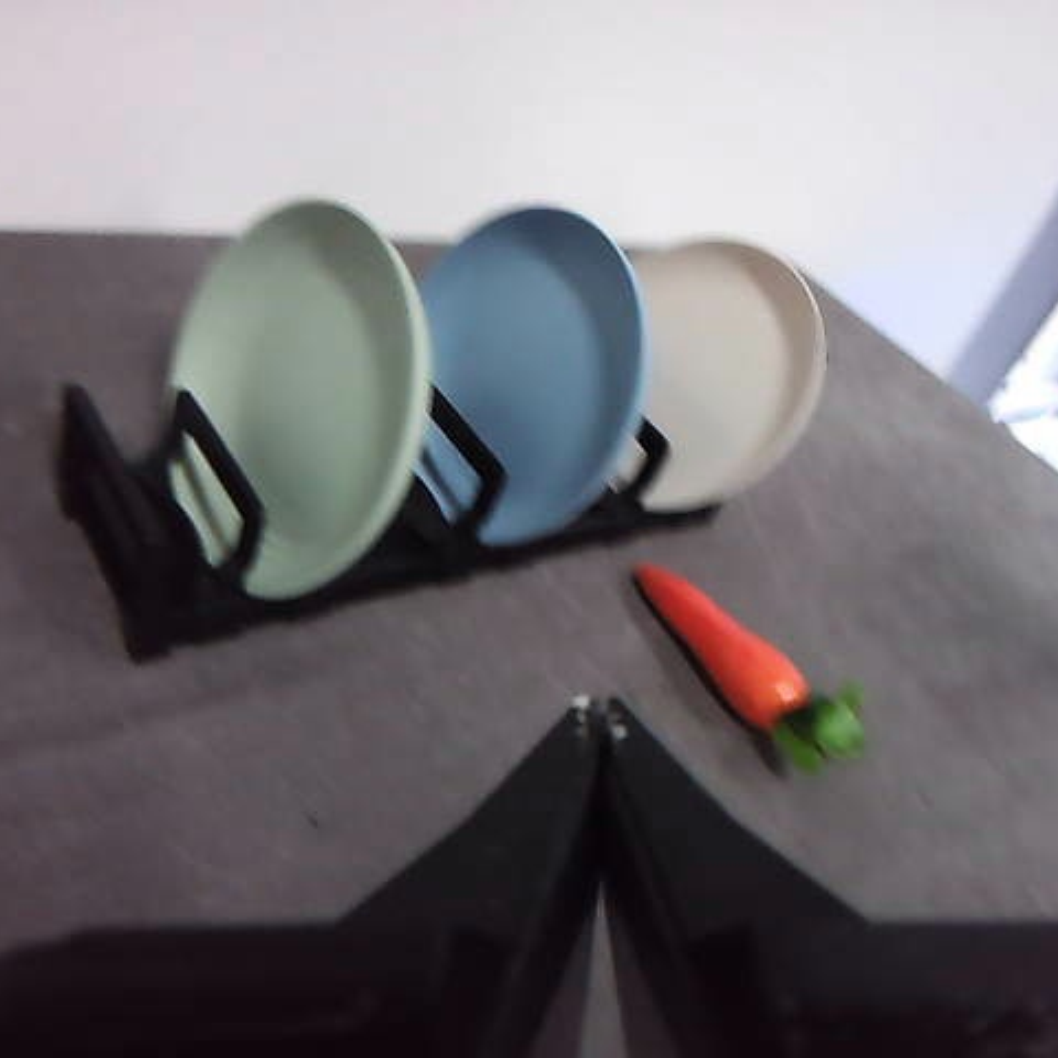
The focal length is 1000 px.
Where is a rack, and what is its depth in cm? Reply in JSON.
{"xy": [173, 596], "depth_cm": 47.5}
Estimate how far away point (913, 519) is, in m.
0.837
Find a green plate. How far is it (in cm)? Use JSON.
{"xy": [305, 336], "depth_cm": 52.2}
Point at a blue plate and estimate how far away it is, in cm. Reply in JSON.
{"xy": [534, 314], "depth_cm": 60.2}
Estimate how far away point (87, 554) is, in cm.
51.3
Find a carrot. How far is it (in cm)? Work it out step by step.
Position in the image: (754, 677)
Endpoints: (662, 622), (860, 747)
Span in the image = √((860 − 662)² + (747 − 622)²) = 234 px
Real span ≈ 14.1 cm
Depth = focal length × real span / span in the image = 1000 × 14.1 / 234 = 60.3 cm
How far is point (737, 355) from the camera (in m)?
0.693
